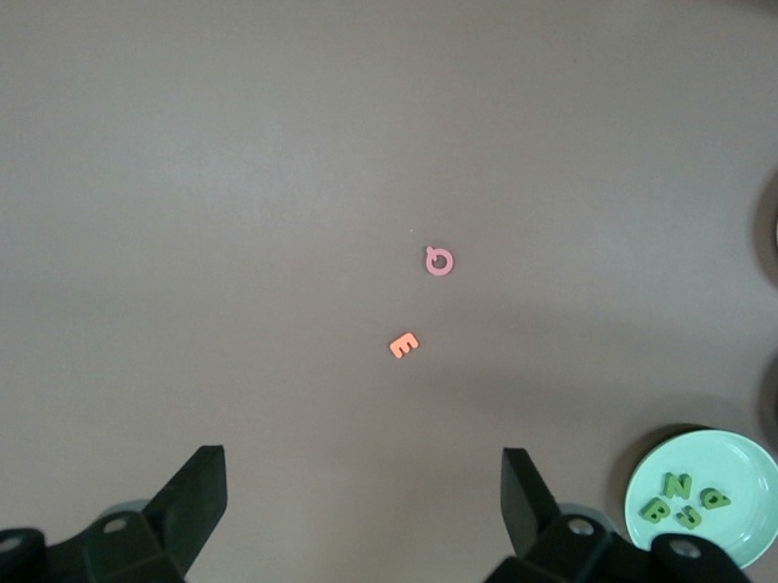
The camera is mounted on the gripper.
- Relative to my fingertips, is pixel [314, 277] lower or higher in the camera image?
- higher
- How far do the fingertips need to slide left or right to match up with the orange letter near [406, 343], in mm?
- right by 27mm
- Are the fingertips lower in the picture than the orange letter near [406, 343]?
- yes
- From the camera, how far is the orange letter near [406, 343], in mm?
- 586mm
